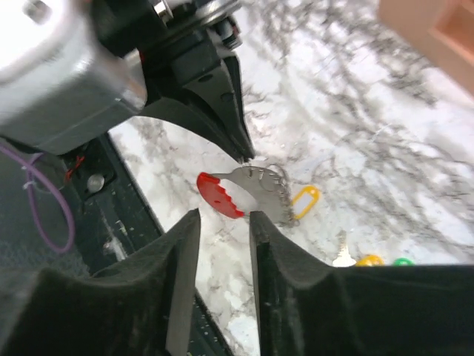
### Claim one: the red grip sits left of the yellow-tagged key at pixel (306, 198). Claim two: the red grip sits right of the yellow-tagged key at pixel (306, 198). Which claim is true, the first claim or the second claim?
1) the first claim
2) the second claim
1

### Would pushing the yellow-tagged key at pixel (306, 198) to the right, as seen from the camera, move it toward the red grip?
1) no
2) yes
1

